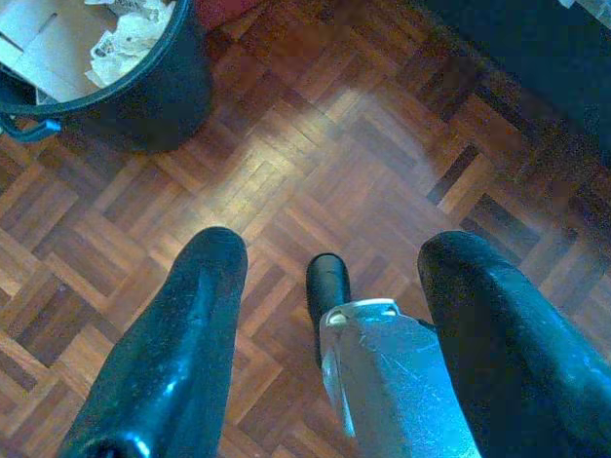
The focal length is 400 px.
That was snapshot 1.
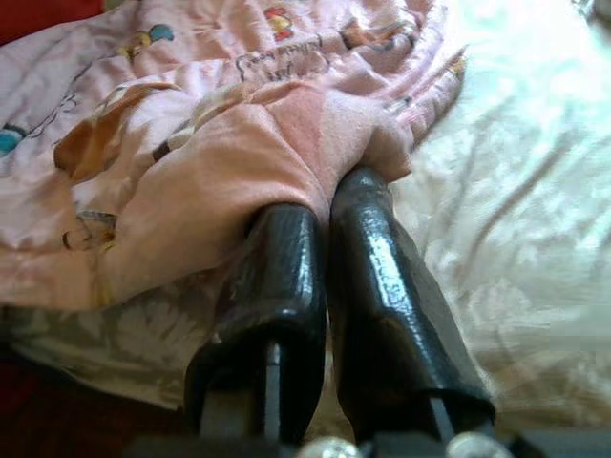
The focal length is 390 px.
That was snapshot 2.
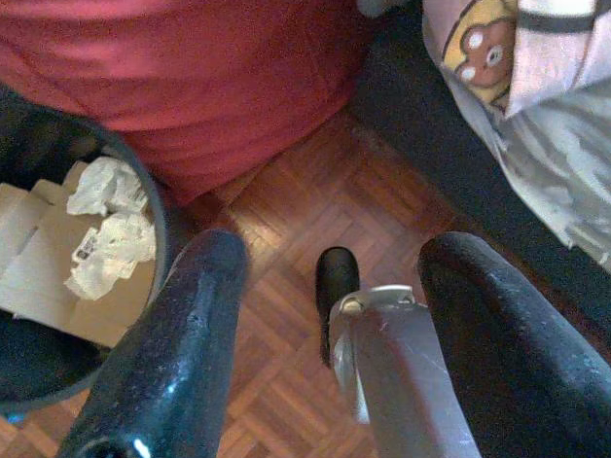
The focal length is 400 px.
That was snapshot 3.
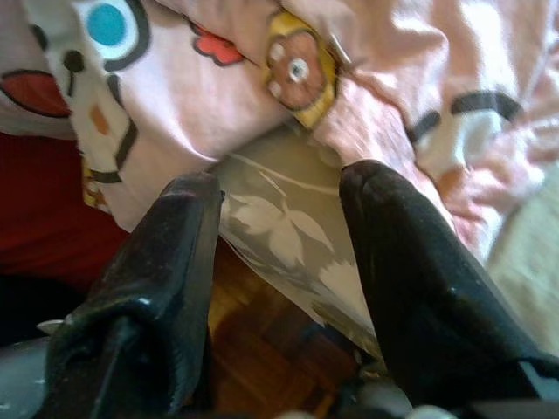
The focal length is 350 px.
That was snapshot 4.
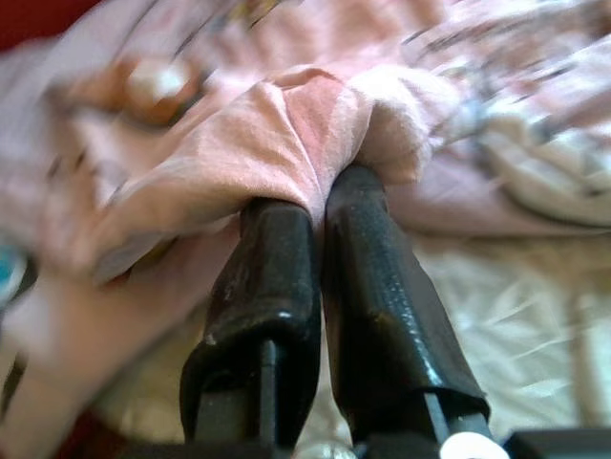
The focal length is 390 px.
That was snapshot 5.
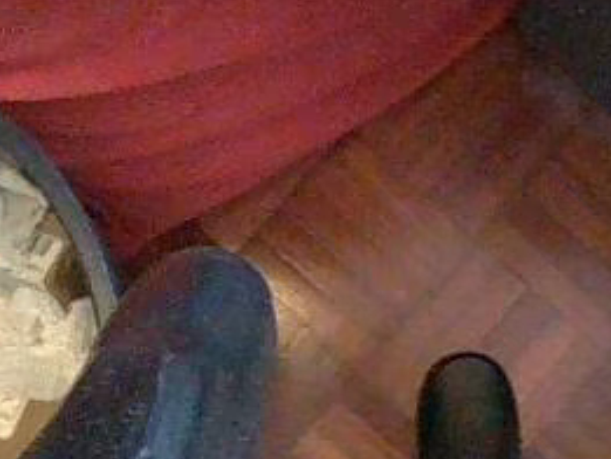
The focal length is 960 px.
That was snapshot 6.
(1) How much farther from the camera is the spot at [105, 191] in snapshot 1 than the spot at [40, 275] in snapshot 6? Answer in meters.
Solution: 0.150
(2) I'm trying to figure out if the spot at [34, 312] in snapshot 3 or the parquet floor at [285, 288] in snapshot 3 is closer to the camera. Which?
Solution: spot at [34, 312] in snapshot 3
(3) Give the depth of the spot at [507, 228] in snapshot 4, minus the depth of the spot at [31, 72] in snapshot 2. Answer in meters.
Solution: -0.407
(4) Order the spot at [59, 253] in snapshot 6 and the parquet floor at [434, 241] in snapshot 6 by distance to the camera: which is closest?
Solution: spot at [59, 253] in snapshot 6
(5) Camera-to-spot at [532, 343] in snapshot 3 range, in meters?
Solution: 0.062
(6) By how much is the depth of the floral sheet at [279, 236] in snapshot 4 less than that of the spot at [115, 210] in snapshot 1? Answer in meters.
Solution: 0.376
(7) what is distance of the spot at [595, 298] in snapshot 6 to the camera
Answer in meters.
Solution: 0.656
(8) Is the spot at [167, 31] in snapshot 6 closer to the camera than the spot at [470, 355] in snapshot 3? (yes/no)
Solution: no
